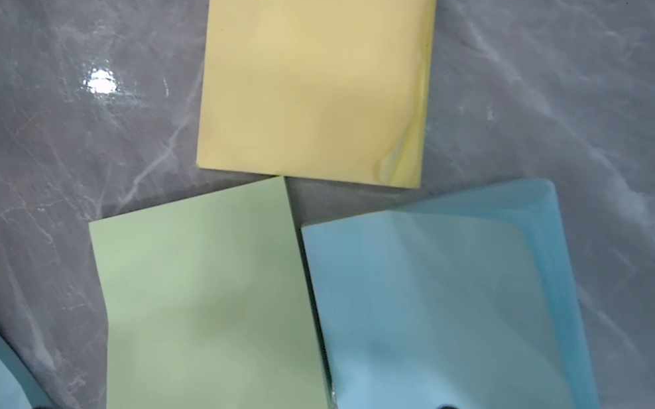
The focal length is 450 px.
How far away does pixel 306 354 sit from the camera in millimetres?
154

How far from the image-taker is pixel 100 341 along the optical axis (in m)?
0.171

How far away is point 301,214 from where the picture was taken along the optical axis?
169 millimetres

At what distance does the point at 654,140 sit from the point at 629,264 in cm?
3.8

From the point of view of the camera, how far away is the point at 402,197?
16.8 centimetres

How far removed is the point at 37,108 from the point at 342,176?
0.127 metres

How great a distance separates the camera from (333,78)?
0.483 ft

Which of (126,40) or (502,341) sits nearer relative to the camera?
(502,341)

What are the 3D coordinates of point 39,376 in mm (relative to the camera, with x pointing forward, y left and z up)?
(172, 121, -68)

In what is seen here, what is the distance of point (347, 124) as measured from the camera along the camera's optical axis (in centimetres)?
14.7

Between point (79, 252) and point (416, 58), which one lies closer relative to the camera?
point (416, 58)

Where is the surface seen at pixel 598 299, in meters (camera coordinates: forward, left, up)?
(0.169, -0.087, -0.028)

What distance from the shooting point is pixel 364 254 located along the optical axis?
0.517ft

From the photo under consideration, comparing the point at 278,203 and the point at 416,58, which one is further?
the point at 278,203

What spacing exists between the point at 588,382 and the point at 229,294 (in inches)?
4.12

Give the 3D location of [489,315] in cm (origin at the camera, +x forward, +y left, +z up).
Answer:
(13.4, -4.2, -2.8)

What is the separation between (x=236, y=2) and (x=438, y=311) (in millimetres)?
119

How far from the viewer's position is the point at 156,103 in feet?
0.540

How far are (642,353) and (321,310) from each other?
0.341ft

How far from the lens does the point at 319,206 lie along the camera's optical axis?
16.9 cm
